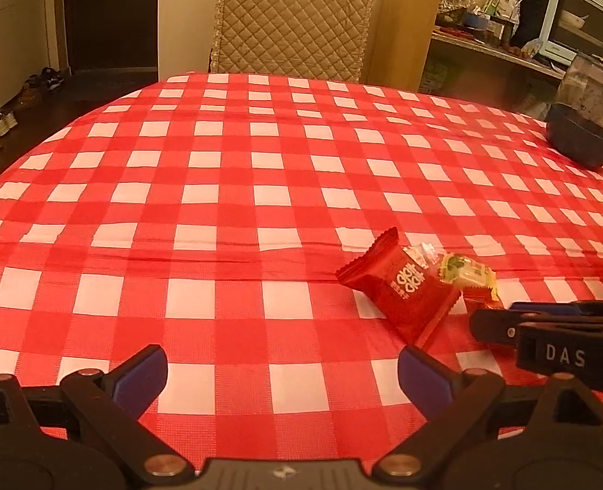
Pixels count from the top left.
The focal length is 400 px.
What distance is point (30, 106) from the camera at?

199.1 centimeters

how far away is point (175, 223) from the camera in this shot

26.7 centimeters

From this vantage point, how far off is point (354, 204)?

31.5 centimeters

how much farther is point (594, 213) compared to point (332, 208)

7.9 centimeters

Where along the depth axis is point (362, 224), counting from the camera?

29.5 centimeters

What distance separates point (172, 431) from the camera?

16.2 centimeters

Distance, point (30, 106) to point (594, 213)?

272.5 centimeters

